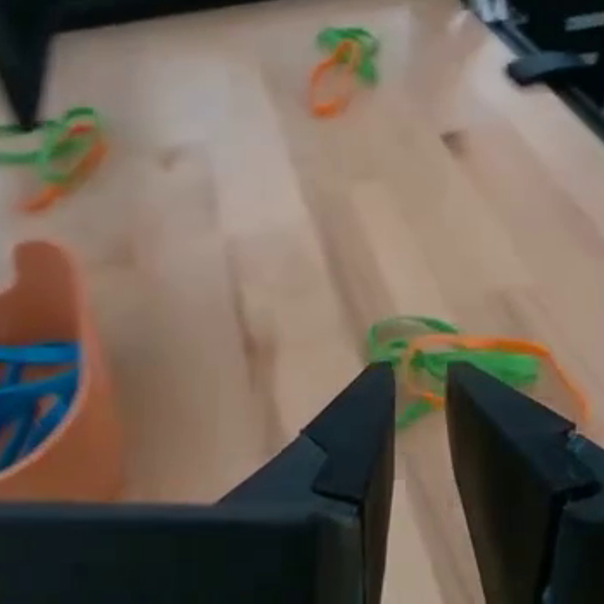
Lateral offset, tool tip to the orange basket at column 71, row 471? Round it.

Left 4 inches.

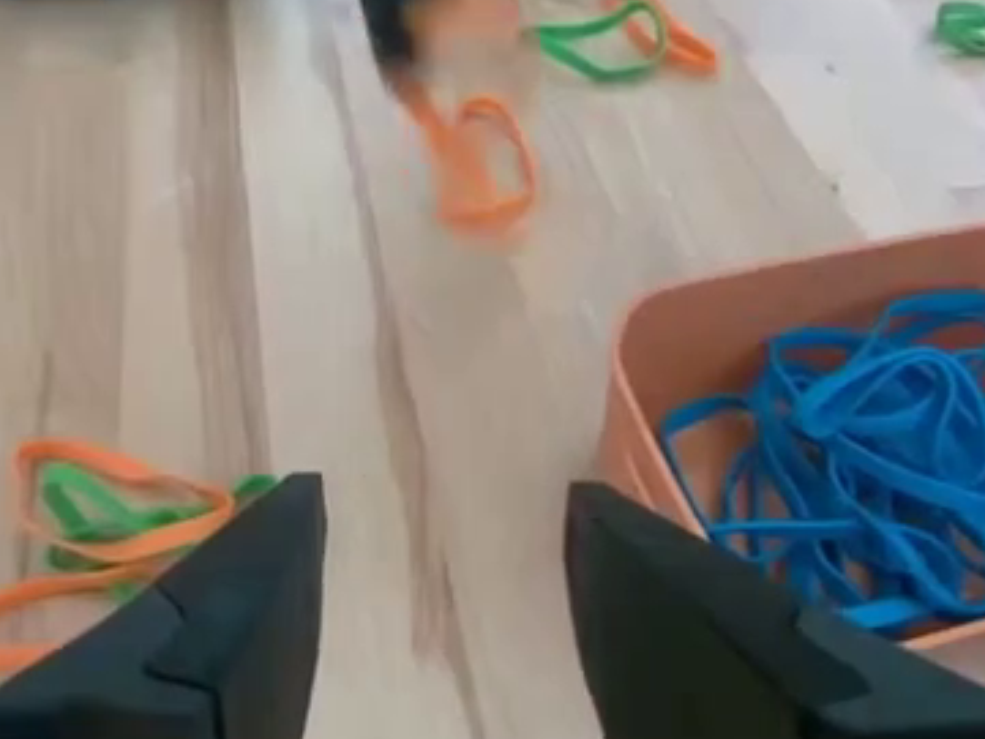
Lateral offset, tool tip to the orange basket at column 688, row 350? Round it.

Right 3 inches.

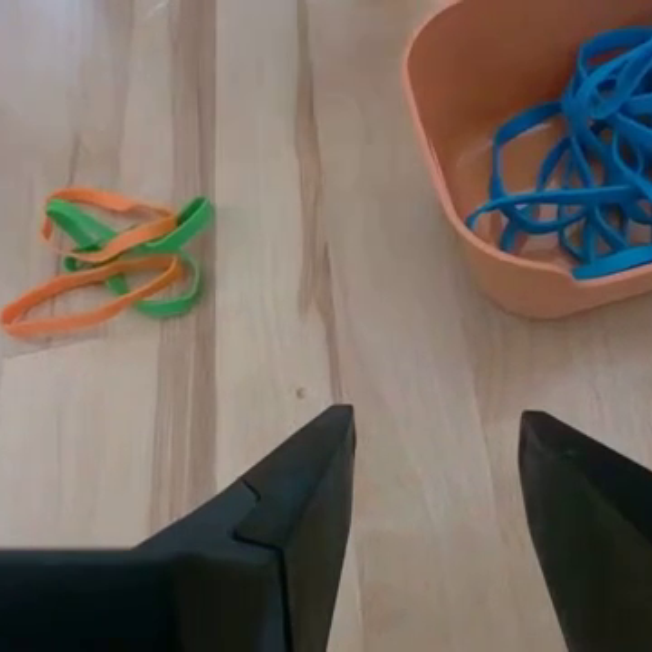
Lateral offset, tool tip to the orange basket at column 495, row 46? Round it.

Right 1 inch.

